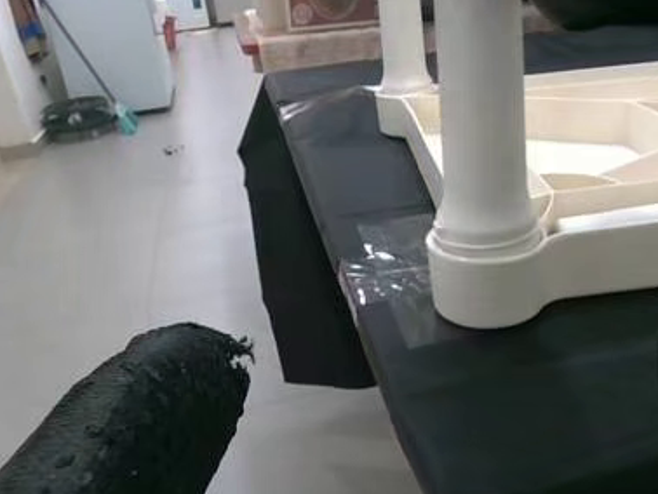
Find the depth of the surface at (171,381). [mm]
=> About 84 mm.
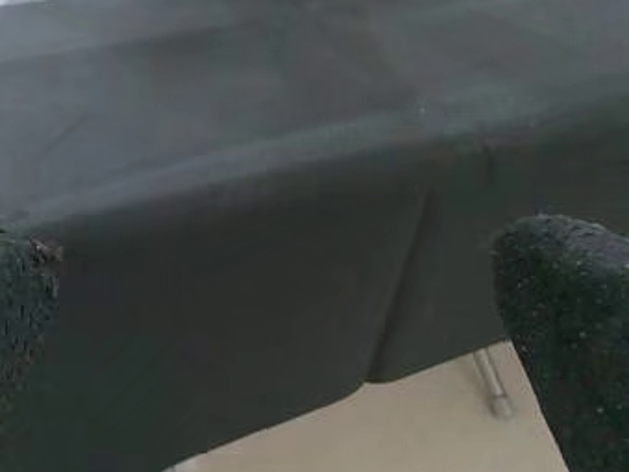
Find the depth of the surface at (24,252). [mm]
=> About 90 mm.
